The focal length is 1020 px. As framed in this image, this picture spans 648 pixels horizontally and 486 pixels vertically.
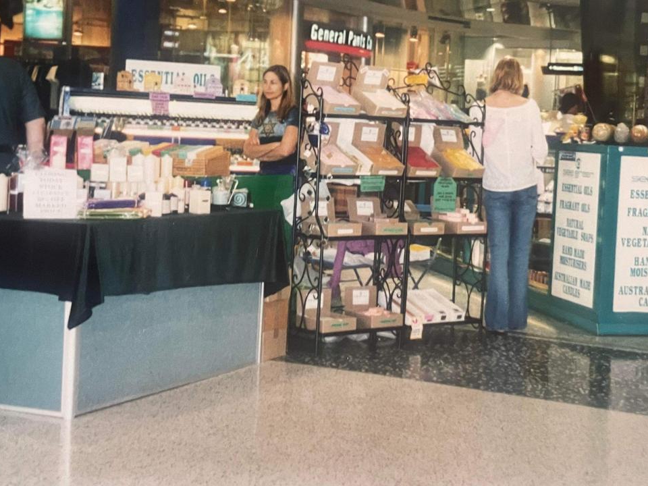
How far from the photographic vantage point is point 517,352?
6.13 meters

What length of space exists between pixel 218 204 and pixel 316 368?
3.36 ft

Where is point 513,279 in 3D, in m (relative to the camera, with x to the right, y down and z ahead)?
(1.25, 0.24, 6.71)

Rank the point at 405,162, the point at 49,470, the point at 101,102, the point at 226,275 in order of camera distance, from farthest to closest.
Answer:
the point at 101,102 → the point at 405,162 → the point at 226,275 → the point at 49,470

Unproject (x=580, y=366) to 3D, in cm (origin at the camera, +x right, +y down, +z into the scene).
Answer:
(146, 70, 579)

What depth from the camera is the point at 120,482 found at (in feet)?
11.9

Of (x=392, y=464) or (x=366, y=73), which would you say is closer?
(x=392, y=464)

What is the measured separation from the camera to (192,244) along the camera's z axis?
16.1 ft

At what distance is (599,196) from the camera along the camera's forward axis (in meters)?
6.67

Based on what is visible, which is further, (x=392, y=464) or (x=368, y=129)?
(x=368, y=129)

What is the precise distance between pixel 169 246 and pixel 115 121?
351 centimetres

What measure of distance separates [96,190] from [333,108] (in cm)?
158

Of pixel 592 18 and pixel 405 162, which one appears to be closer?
pixel 405 162

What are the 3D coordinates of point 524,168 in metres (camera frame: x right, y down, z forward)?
(1.27, -0.47, 6.48)

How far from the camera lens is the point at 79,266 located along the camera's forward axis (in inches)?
169

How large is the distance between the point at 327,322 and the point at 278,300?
35cm

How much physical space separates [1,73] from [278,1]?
885cm

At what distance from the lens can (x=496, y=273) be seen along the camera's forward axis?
6601 millimetres

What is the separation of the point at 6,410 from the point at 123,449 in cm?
79

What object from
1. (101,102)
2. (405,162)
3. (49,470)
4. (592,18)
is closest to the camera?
(49,470)

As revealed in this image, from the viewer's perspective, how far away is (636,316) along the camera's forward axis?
6.73 meters

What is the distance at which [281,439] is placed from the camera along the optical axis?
165 inches

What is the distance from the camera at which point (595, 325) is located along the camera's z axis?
6726 mm
